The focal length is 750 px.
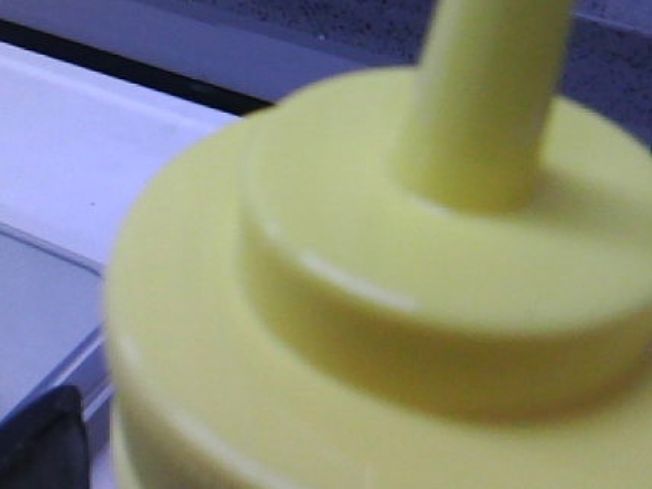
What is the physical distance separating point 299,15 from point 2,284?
181mm

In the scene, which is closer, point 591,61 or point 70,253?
point 70,253

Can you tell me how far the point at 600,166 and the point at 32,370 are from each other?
0.617ft

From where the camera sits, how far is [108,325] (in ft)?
0.21

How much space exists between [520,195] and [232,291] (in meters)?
0.03

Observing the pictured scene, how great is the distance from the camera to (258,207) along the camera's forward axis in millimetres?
62

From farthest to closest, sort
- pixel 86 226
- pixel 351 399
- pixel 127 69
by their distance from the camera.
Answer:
pixel 127 69
pixel 86 226
pixel 351 399

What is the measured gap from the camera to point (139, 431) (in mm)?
62

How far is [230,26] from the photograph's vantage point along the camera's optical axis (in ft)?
1.24

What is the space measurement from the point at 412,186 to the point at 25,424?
2.18 inches

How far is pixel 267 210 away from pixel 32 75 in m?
0.39

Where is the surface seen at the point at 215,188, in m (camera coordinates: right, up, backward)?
(-0.011, 0.006, -0.074)

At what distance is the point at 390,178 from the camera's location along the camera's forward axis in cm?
6.5

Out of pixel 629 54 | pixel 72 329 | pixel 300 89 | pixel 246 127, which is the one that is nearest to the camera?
pixel 246 127

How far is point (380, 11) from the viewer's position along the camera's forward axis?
12.88 inches

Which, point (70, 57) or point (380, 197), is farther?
point (70, 57)

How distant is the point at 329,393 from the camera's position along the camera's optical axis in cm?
5.8

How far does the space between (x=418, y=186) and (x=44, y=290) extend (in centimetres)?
20.1

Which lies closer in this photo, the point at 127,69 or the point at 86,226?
the point at 86,226

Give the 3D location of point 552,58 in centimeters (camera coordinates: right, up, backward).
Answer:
(1.8, 1.5, -6.0)

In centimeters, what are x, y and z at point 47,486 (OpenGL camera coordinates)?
(-3.3, -2.9, -9.0)

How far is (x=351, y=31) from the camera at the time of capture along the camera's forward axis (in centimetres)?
33.7

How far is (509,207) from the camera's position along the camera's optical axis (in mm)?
66
